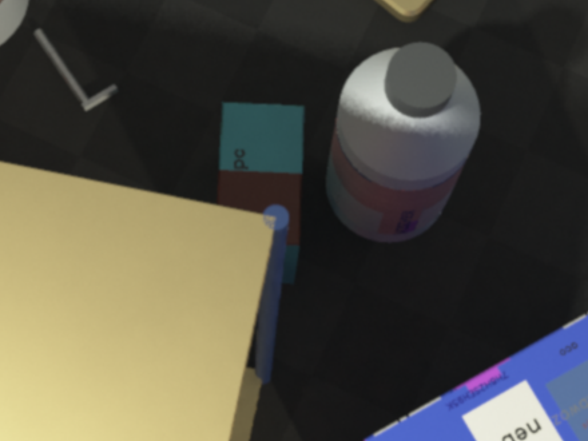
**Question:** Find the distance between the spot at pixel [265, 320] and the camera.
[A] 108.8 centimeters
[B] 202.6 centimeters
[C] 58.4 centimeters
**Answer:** C

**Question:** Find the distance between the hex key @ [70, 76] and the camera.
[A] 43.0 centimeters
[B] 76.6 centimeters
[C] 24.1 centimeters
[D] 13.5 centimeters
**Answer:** B

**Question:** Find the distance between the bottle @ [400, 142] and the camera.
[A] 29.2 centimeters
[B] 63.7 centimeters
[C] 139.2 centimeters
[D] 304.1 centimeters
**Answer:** B

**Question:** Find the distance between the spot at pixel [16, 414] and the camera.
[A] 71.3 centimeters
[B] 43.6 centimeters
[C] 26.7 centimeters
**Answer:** B

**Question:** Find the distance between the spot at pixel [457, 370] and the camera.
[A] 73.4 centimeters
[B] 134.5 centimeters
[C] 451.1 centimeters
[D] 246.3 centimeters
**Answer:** A

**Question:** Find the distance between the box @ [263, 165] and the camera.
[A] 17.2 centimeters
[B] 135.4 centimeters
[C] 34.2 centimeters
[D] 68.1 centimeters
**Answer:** D

